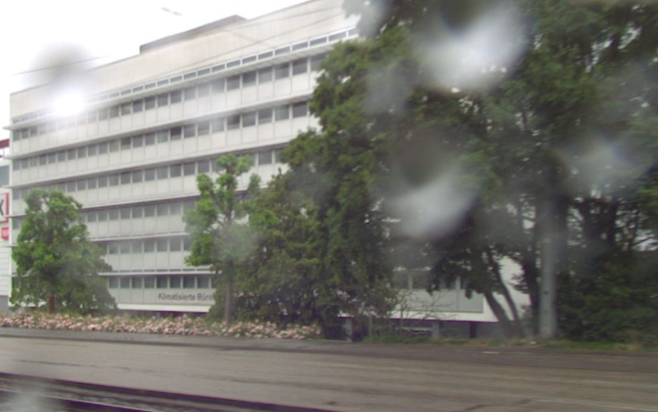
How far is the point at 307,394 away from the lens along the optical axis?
36.5 ft

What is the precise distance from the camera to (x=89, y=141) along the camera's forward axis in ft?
252

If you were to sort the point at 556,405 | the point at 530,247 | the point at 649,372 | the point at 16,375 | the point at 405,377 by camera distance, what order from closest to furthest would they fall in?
the point at 556,405, the point at 16,375, the point at 405,377, the point at 649,372, the point at 530,247

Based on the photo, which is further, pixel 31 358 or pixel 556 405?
pixel 31 358

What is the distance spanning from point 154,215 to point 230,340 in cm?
4706

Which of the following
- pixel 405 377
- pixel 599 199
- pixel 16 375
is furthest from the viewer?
pixel 599 199

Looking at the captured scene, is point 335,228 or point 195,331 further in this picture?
point 195,331

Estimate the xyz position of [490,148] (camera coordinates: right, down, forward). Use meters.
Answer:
(4.20, -1.45, 21.61)

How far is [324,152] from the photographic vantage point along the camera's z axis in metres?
22.8

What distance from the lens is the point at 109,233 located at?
2981 inches

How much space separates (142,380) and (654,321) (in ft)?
45.7

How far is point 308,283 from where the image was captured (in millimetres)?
44040

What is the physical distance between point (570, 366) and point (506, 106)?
6.64 metres

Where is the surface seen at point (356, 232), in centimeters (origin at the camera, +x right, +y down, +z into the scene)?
(76, 80, 2376)

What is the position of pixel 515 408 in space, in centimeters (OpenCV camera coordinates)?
(234, 252, 1005)

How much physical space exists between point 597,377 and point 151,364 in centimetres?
884

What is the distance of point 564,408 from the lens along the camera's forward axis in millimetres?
10083

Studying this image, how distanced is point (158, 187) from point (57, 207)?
125 ft

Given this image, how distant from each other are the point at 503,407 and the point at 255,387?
3770mm

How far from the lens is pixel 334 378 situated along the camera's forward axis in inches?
530

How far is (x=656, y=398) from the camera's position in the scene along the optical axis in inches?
448

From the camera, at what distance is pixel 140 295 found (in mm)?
72265

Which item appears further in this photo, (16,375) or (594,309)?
(594,309)
